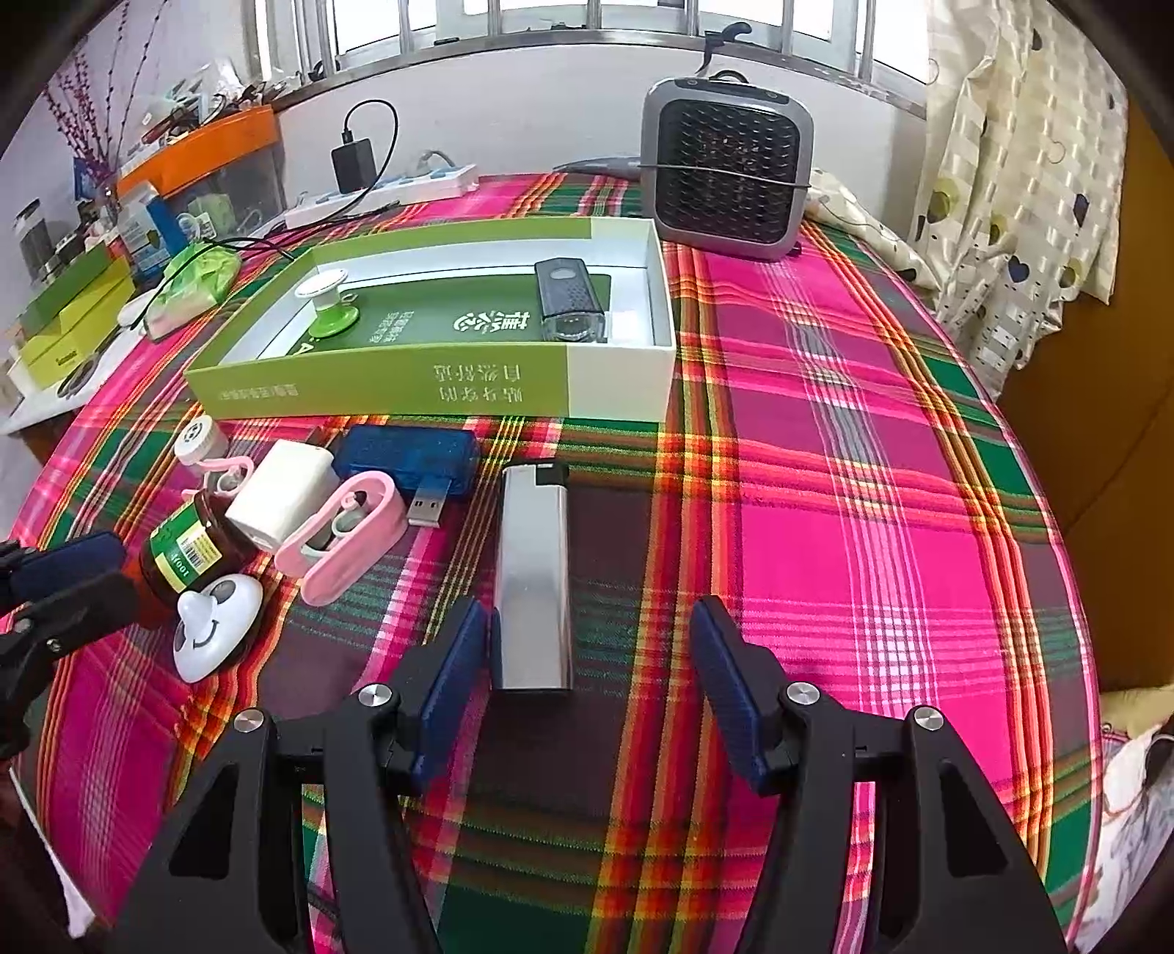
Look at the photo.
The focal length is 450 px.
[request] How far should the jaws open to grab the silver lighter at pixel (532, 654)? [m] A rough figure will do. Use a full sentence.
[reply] From the image, the width of the silver lighter at pixel (532, 654) is estimated at 0.02 m.
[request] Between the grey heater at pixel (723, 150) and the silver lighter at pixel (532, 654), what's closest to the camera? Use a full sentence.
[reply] Of the grey heater at pixel (723, 150) and the silver lighter at pixel (532, 654), the one in front from the camera's view is the silver lighter.
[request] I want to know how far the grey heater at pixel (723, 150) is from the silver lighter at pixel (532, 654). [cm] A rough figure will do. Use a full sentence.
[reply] The Euclidean distance from the grey heater at pixel (723, 150) to the silver lighter at pixel (532, 654) measures 30 cm.
